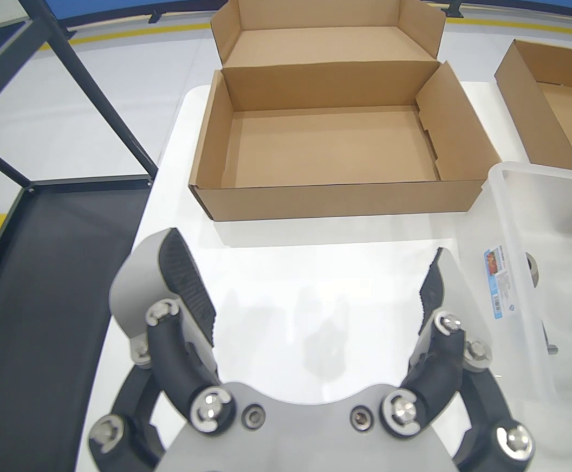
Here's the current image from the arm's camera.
Point column 12, row 250 further away than point column 357, row 316?
yes

Say the depth of the bench at column 342, row 275.
around 277 mm

what is distance of point column 90, row 377 to the camera
around 348 mm

